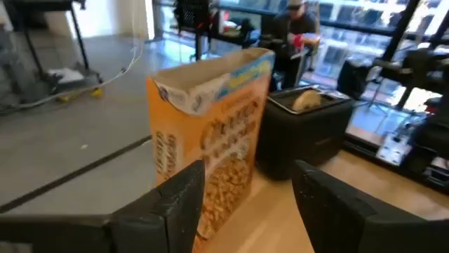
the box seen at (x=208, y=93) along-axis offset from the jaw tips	13 cm
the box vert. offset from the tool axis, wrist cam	up 1 cm
